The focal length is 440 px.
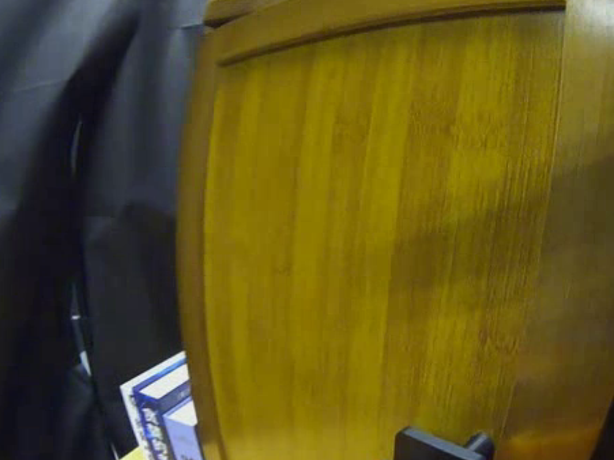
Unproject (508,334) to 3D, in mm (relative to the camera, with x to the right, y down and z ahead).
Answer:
(65, 39, 128)

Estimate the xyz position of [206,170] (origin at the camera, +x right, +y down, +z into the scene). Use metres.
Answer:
(-0.062, -0.041, 0.259)

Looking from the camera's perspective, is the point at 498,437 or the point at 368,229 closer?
the point at 498,437

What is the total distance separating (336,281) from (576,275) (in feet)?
0.336

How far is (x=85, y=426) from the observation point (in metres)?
0.664

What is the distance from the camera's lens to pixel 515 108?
0.408 feet

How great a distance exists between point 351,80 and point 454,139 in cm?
5.9

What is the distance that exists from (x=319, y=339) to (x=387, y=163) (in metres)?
0.097

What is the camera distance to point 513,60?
12.3 centimetres

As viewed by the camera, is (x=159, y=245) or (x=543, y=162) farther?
(x=159, y=245)

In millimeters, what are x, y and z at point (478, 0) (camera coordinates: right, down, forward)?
(53, -96, 128)

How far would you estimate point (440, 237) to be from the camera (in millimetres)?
147

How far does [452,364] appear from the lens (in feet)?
0.475

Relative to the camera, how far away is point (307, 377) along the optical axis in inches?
8.22

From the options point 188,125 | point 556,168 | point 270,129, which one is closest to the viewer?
point 556,168

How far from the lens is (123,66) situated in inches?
23.42

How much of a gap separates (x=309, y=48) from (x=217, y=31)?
0.297ft

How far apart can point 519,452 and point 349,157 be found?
0.481ft

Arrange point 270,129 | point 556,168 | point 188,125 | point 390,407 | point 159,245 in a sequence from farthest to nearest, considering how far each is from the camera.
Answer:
point 159,245
point 188,125
point 270,129
point 390,407
point 556,168

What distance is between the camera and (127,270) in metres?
0.634

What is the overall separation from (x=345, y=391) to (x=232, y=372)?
0.329ft

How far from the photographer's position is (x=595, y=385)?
10.2 centimetres

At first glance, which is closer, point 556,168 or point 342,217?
point 556,168
